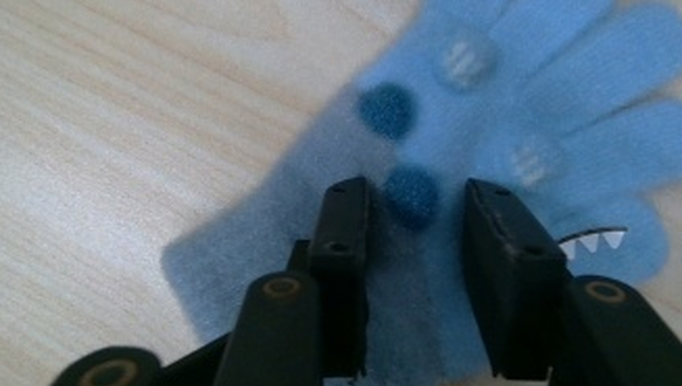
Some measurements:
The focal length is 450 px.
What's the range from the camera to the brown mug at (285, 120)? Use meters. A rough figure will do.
No brown mug in view, so I can't say.
Where in the image can you see the decorated glove?
(514, 140)
